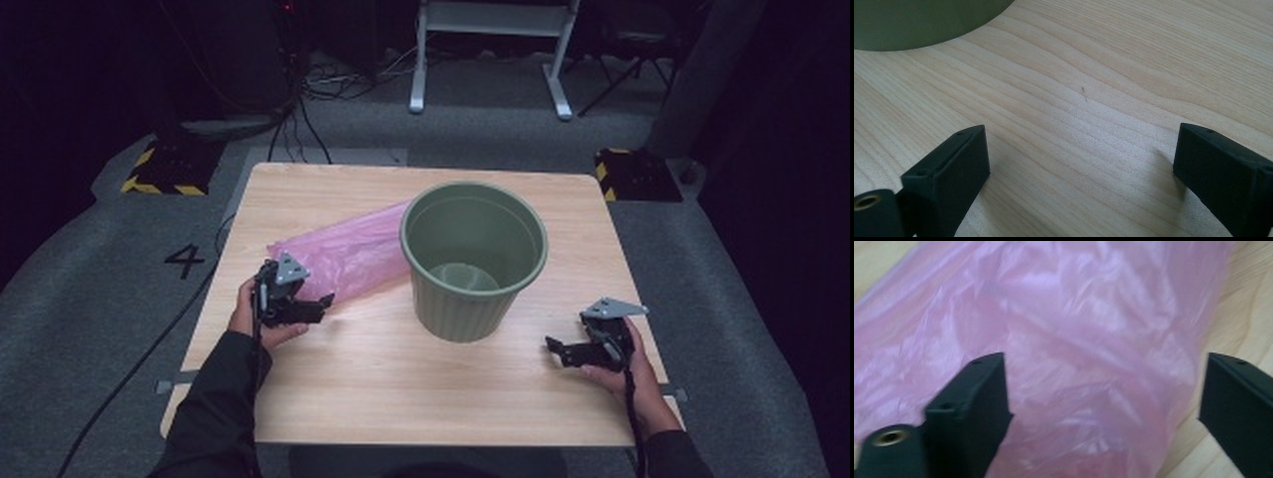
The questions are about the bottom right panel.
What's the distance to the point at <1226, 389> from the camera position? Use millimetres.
88 millimetres
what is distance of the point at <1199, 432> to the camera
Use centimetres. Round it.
13 centimetres
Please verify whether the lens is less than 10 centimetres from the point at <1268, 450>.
Yes
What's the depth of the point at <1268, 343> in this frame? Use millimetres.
152 millimetres
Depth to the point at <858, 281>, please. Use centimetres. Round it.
24 centimetres
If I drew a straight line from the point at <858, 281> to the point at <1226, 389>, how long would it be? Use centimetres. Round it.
26 centimetres
